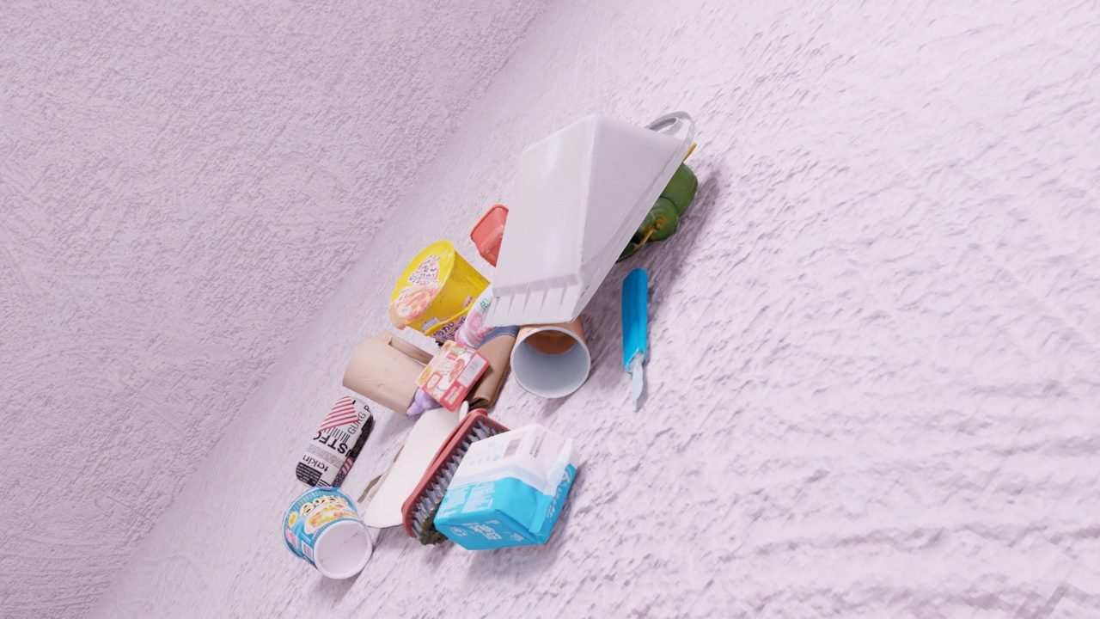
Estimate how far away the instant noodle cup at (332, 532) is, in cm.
97.2
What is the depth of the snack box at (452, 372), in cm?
98.5
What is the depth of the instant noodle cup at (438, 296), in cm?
113.7
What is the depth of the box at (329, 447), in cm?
127.2
